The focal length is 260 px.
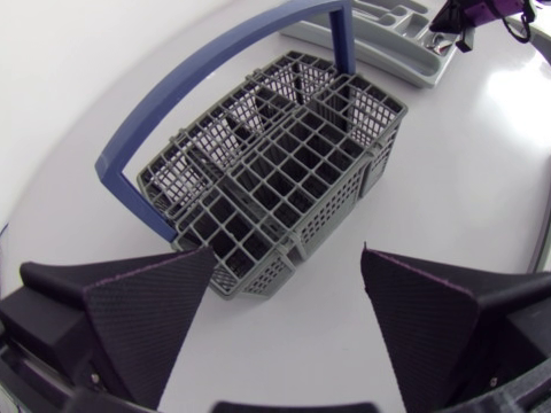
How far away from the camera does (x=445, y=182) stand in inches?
12.95

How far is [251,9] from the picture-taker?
0.602 m

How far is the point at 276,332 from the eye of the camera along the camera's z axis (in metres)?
0.301

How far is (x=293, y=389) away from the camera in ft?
0.717

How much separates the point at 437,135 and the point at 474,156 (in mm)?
76

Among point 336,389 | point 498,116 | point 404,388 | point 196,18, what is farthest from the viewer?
point 196,18

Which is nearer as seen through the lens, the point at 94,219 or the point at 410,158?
the point at 410,158

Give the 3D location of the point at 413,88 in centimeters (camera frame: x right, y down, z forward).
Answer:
(24.9, -21.1, 38.8)

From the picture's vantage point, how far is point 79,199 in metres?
0.458

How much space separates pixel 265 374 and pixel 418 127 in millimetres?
413

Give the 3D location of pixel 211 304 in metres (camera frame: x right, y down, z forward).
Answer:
(-0.092, 0.140, 0.346)

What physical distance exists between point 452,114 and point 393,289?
0.444m

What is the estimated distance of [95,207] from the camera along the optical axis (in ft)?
1.465

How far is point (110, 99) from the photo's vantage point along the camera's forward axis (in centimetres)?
54.1

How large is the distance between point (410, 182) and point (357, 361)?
25.2 cm

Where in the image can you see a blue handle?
(201,65)

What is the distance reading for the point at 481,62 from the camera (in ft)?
1.285

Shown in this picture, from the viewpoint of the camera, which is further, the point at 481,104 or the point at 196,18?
the point at 196,18
